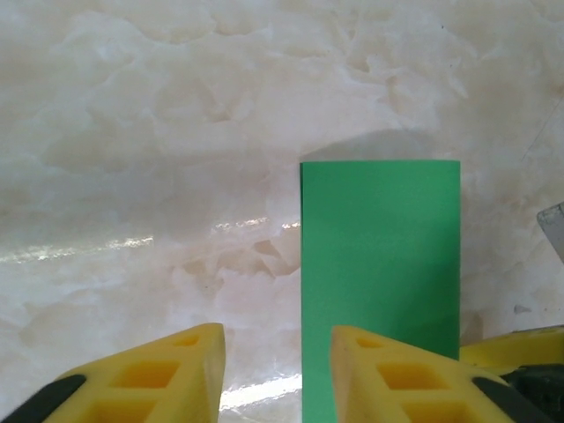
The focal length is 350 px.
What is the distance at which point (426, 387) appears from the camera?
7.1 centimetres

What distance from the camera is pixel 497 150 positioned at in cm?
22.2

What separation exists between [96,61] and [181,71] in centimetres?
3.8

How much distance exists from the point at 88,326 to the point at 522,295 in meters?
0.259

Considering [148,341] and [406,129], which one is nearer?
[148,341]

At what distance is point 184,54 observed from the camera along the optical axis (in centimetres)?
17.1

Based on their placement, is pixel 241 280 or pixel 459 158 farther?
pixel 459 158

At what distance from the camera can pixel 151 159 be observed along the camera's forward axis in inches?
6.57

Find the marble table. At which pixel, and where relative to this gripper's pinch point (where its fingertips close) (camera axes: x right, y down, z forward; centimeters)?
(132, 176), offset (-6.9, -5.2, 7.1)

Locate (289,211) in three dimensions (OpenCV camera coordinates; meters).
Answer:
(0.007, -0.002, 0.185)

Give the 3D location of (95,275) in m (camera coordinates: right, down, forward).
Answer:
(-0.084, 0.028, 0.160)

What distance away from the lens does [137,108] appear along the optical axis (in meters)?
0.165

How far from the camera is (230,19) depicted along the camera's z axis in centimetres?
17.7

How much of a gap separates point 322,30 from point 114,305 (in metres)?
0.179

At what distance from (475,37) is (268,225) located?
17.9 cm

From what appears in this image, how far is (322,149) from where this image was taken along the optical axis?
190mm

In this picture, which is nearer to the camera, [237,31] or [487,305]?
[237,31]

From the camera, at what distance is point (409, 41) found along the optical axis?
204mm
